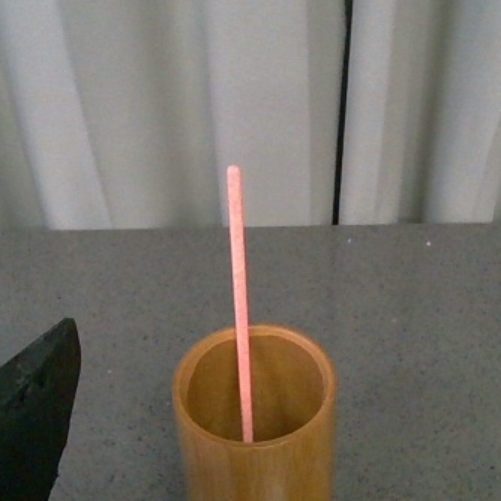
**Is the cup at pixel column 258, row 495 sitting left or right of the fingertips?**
left

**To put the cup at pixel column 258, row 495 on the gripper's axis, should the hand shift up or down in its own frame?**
down

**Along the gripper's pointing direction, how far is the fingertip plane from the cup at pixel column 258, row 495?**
about 93 millimeters

